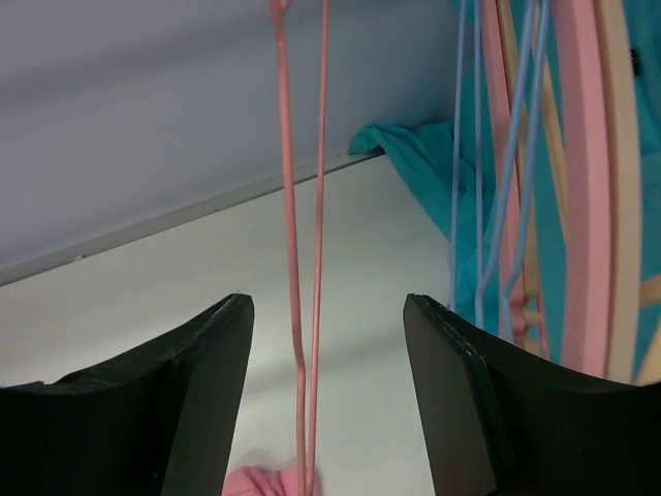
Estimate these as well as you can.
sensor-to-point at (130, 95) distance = 0.437 meters.
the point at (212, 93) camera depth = 0.472 meters.
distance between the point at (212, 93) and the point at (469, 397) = 0.471 meters.
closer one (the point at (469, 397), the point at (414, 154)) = The point at (469, 397).
